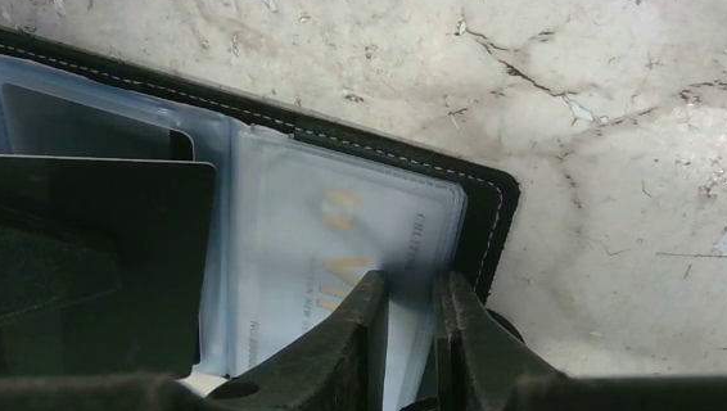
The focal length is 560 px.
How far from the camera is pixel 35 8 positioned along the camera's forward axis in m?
0.16

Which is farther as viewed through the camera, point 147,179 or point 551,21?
point 147,179

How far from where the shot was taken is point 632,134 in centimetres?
11.9

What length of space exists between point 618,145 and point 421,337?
0.08 metres

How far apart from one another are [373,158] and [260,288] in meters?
0.06

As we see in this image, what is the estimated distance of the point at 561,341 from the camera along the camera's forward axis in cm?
15.0

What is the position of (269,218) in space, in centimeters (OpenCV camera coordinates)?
(-2.5, 0.4, 15.3)

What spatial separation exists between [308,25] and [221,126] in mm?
36

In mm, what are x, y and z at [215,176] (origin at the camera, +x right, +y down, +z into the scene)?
(-38, -8, 154)

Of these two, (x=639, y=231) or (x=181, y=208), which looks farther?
(x=181, y=208)

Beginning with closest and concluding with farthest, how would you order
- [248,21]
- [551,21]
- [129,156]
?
[551,21]
[248,21]
[129,156]

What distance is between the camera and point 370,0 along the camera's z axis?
12.6 centimetres

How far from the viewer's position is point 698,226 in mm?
123

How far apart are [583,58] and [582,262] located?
5.2 cm

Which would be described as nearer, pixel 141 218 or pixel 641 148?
pixel 641 148

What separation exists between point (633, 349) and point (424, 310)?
0.06 meters

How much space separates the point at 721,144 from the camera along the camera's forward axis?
113mm

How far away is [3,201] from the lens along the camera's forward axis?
13.4cm

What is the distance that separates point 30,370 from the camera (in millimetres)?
163

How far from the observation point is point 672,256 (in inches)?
5.04

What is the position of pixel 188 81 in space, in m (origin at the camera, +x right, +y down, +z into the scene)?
(-0.044, -0.032, 0.151)

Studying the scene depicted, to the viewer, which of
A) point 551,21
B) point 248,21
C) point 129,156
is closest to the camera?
point 551,21

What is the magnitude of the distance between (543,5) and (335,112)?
5.6cm
